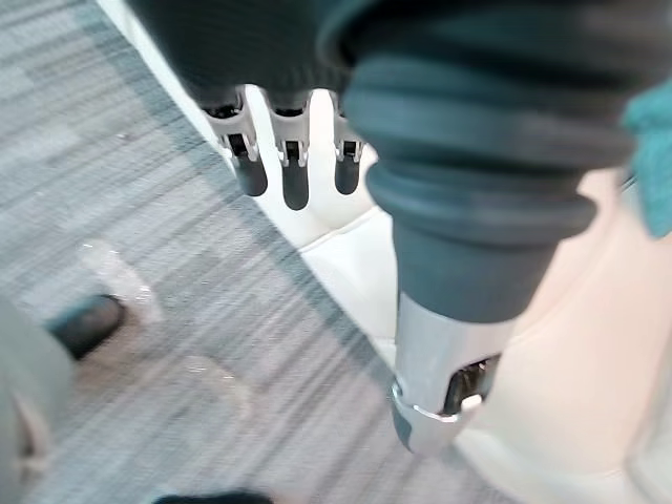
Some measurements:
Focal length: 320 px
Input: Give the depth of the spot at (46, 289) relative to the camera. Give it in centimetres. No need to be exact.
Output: 47 centimetres
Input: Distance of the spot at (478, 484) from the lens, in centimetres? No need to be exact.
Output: 70 centimetres
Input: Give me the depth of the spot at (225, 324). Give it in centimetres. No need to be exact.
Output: 56 centimetres
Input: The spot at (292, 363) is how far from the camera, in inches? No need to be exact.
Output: 23 inches
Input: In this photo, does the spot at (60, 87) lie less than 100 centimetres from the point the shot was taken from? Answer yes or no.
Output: yes
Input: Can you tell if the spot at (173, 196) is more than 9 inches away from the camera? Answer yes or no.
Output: yes
